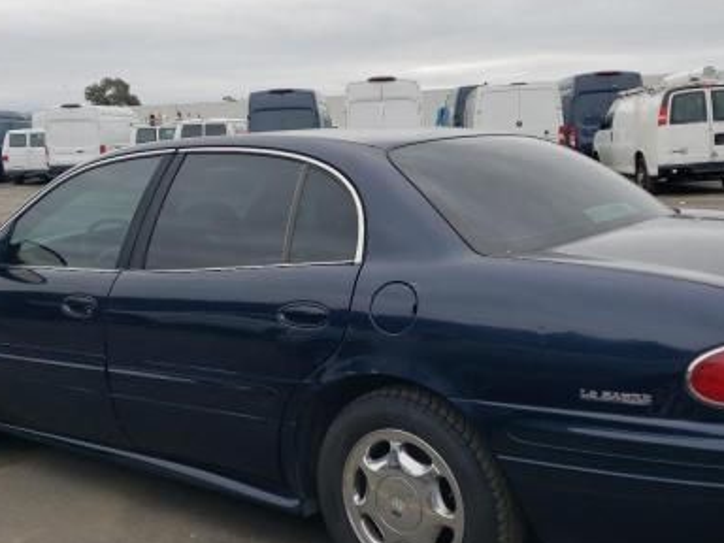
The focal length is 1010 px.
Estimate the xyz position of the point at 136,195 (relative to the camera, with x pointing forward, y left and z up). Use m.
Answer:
(4.27, 0.94, 0.32)

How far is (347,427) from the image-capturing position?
11.0 feet

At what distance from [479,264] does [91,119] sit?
28.4m

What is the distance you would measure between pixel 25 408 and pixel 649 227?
9.24ft

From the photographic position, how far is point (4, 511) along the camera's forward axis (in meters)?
4.38

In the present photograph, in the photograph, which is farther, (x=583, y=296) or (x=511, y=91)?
(x=511, y=91)

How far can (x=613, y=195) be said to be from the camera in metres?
4.09

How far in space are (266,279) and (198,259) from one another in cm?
42

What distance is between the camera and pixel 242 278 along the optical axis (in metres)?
3.69

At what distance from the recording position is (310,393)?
3.43m

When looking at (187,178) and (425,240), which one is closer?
(425,240)

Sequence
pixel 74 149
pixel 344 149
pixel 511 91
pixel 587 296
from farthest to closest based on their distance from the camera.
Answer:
pixel 74 149
pixel 511 91
pixel 344 149
pixel 587 296

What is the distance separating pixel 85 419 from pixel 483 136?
80.5 inches

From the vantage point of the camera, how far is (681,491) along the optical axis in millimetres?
2727

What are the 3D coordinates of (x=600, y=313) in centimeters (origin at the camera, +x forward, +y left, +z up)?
(287, -68, -12)

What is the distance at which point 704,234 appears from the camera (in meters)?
3.55

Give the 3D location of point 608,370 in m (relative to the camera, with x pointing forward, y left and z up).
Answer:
(2.81, -0.69, -0.28)

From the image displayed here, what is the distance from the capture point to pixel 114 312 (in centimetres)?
404

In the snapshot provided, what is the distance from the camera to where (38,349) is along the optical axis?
437cm

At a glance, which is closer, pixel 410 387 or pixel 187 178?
pixel 410 387

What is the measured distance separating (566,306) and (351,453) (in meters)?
0.92

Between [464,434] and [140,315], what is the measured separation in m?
1.48

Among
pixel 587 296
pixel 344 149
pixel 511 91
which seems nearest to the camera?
pixel 587 296
